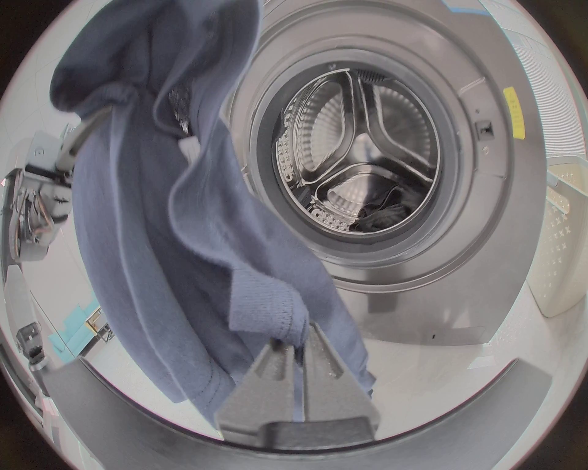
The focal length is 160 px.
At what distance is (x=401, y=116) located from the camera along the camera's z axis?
0.31 m

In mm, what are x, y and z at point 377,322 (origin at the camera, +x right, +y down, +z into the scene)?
(201, 214, 328)

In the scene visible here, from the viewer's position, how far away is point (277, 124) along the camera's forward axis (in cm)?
24.8

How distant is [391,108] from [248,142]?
383 millimetres

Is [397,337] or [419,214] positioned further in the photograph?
[397,337]

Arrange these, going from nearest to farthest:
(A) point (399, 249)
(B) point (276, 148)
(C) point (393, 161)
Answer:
(A) point (399, 249)
(B) point (276, 148)
(C) point (393, 161)

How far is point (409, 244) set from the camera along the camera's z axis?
7.95 inches

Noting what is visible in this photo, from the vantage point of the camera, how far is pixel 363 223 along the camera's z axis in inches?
11.55

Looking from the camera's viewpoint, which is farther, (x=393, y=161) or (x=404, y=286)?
(x=393, y=161)

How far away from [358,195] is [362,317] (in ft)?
1.21

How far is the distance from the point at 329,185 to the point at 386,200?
0.27 metres

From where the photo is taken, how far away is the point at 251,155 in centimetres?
26.3

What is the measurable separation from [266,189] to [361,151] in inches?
11.94

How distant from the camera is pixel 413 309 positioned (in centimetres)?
24.9

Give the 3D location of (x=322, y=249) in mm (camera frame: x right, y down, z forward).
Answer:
(55, 30, 309)

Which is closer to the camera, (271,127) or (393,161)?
(271,127)

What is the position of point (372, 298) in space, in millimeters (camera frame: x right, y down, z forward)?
(161, 134, 296)

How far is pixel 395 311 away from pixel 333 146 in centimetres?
46.9

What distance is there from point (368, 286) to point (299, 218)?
0.20 m

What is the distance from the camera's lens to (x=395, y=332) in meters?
0.31

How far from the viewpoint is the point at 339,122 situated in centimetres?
38.8

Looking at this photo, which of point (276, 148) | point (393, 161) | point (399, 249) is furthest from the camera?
point (393, 161)

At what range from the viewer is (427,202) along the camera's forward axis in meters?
0.21
